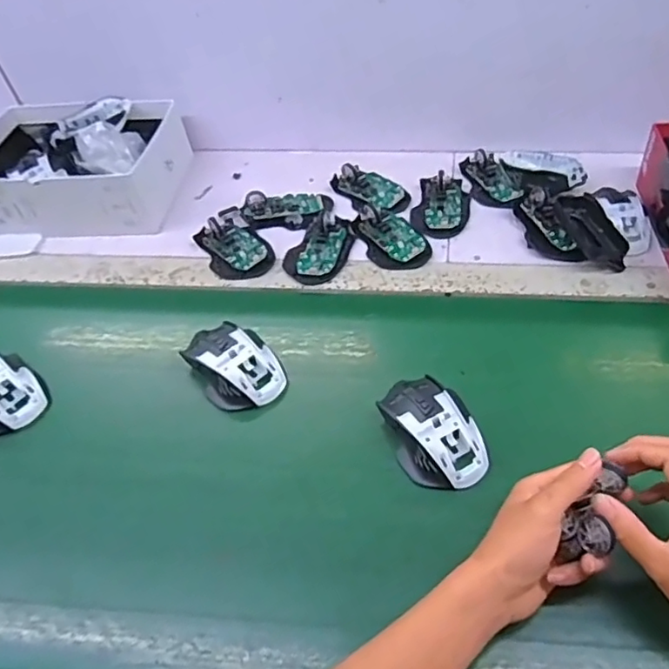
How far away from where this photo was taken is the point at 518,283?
635mm

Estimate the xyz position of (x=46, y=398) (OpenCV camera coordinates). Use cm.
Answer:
(-27.6, 6.3, 61.6)

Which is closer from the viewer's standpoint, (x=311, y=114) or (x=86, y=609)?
(x=86, y=609)

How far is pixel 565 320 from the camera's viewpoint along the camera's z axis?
595 mm

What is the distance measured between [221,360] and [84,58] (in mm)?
535

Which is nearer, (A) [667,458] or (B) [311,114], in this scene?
(A) [667,458]

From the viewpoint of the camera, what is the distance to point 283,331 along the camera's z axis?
0.632 metres

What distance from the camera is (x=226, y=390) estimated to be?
57.5 cm

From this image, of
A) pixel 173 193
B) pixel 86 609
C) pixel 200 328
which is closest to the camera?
pixel 86 609

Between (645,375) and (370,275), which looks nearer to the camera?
(645,375)

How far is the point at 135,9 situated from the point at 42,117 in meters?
0.205

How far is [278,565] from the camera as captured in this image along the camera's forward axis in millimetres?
467

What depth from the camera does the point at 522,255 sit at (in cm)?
65.8

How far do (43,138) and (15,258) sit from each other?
0.573 ft

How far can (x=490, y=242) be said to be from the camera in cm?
68.6

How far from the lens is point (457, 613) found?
0.367 metres

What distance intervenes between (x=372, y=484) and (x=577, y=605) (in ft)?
0.607

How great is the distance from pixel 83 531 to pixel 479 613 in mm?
337

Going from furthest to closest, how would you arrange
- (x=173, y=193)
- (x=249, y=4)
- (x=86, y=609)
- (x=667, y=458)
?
1. (x=173, y=193)
2. (x=249, y=4)
3. (x=86, y=609)
4. (x=667, y=458)

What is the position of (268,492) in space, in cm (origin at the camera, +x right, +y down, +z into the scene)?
(-5.2, 13.4, 50.8)

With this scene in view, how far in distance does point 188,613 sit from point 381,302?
13.75 inches

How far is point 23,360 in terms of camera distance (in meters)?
0.642

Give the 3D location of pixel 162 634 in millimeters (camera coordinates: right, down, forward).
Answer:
(-122, 220, 448)
